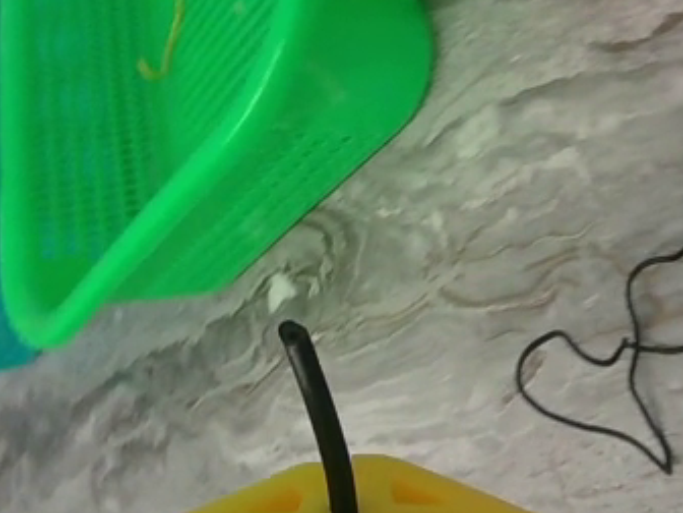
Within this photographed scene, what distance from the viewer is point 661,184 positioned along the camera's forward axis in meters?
0.239

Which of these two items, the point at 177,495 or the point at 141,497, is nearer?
the point at 177,495

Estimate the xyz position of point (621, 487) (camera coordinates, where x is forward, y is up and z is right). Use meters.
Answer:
(0.238, -0.068, 0.082)

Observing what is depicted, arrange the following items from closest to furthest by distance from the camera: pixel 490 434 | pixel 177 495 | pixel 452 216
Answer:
pixel 490 434 → pixel 452 216 → pixel 177 495

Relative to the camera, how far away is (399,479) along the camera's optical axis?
0.087 meters

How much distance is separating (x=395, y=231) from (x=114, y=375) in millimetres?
264

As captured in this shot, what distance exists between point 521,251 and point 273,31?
113mm

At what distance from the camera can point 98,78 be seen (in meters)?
0.482

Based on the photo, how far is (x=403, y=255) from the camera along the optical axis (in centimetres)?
32.1

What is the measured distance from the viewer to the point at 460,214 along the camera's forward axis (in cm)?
30.0

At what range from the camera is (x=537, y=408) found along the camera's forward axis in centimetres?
26.3

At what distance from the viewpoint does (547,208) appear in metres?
0.270

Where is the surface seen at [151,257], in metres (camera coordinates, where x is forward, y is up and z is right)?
(0.326, 0.000, -0.078)

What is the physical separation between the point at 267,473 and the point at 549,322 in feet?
0.552

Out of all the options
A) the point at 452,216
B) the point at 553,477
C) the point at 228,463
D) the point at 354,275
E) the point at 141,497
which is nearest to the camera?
the point at 553,477

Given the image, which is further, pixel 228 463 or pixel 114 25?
pixel 114 25

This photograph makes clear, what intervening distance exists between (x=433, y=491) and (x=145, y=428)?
1.351ft

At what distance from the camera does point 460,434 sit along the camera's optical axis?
11.31 inches

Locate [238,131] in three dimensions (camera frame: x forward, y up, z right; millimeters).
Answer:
(246, 39, -32)

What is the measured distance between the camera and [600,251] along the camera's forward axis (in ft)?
0.827

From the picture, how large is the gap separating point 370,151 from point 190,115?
177 mm

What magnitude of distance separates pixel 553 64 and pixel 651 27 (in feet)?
0.122

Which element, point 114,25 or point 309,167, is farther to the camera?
point 114,25
